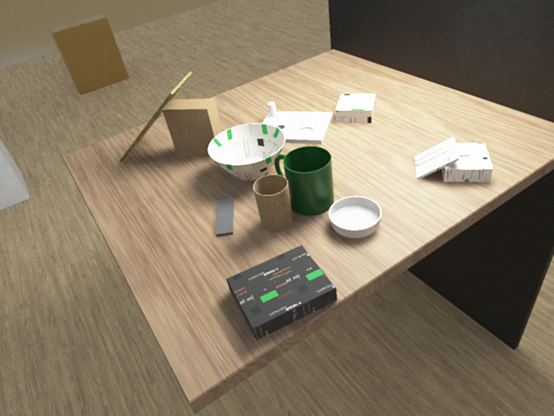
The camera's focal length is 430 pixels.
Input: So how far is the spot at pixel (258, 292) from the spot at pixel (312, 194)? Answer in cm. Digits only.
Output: 20
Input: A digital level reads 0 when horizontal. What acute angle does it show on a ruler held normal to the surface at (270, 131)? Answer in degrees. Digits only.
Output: 26
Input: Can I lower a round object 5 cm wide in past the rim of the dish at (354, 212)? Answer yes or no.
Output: Yes
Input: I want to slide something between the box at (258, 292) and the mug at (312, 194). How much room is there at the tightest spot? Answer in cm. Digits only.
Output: 10
